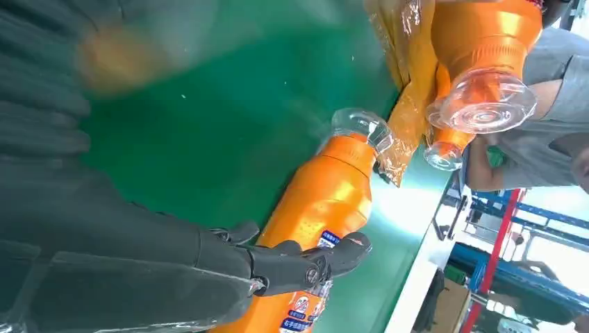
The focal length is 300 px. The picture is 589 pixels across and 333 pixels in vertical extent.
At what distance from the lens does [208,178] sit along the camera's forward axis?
221 mm

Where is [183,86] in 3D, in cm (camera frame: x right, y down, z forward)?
(-7.1, -5.2, 18.8)

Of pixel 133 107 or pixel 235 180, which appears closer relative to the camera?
pixel 133 107

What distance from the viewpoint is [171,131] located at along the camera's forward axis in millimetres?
191

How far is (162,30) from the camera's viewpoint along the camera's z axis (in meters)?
0.171

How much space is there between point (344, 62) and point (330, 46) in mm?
29

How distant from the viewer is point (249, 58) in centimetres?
22.0

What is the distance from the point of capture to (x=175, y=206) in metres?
0.207

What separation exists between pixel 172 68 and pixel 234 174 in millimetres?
91

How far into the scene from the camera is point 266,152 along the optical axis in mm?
257

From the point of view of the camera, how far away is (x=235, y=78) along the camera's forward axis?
215 millimetres

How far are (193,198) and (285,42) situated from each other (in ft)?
0.462

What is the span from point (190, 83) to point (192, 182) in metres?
0.068

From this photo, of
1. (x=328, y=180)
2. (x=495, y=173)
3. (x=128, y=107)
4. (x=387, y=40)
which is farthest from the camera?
(x=495, y=173)

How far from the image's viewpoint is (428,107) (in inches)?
19.02

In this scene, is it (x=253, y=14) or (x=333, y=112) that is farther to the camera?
(x=333, y=112)

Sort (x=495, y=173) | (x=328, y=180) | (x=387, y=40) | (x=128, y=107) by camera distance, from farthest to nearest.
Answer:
(x=495, y=173) → (x=387, y=40) → (x=328, y=180) → (x=128, y=107)

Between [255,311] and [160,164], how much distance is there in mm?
114

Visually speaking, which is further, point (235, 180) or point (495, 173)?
point (495, 173)

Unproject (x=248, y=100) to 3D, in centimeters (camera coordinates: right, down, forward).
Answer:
(-3.6, -5.2, 22.9)

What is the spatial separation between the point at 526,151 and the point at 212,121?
0.917 m

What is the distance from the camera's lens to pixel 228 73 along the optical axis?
21.0 centimetres

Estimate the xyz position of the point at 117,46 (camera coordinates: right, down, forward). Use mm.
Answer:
(-94, -64, 157)
